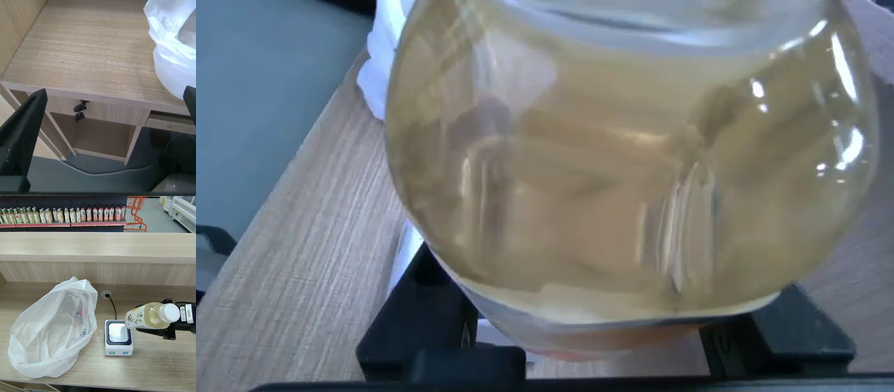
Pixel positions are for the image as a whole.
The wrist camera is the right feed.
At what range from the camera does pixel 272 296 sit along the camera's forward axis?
10.02 inches

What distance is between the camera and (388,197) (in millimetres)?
347

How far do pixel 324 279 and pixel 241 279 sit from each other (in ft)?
0.169

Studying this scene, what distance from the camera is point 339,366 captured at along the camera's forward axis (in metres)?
0.251

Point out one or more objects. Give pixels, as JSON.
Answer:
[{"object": "bottle", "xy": [633, 164]}]

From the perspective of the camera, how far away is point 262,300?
0.823 feet

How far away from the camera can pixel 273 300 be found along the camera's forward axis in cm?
25.4

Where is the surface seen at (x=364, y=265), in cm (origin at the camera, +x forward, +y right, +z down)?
(30.0, -15.2, 6.1)

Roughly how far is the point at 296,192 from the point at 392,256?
0.097 meters

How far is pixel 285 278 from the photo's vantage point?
10.47 inches

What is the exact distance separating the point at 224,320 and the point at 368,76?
0.875ft

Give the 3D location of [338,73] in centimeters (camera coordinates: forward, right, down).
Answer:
(133.4, -77.3, -45.5)

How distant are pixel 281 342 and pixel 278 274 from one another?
0.050m

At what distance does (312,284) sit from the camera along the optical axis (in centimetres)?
27.3

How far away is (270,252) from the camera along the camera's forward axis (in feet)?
0.888
